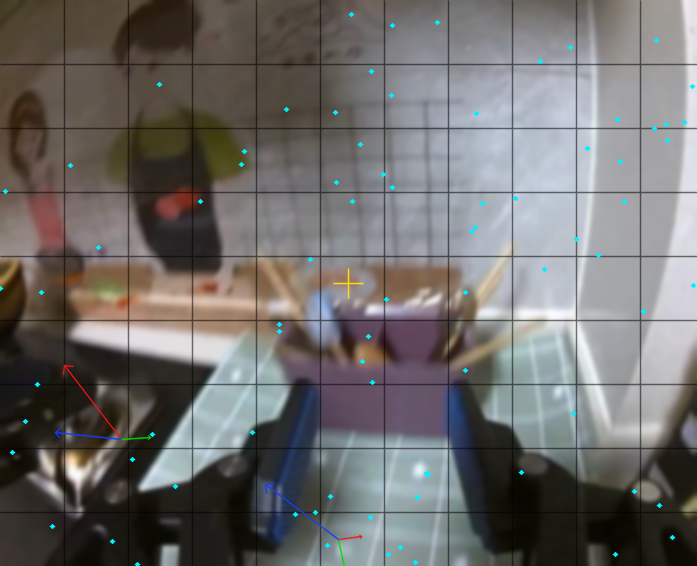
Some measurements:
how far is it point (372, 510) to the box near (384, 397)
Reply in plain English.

Approximately 109 millimeters.

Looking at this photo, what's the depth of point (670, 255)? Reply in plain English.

201 millimeters.

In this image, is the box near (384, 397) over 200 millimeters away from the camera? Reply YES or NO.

YES.

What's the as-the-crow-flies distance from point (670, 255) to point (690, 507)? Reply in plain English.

Roughly 201 millimeters in a straight line.

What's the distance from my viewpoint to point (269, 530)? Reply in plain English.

Approximately 66 millimeters.

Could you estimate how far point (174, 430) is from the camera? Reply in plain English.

Roughly 420 millimeters from the viewpoint.

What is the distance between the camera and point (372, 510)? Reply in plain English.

Somewhere near 315 millimeters.

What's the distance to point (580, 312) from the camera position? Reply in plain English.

The depth is 420 millimeters.

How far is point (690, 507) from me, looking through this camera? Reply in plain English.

It's roughly 181 millimeters from the lens.

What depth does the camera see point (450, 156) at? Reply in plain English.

Roughly 402 millimeters from the viewpoint.

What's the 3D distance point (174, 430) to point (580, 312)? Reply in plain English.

Looks like 509 millimeters.

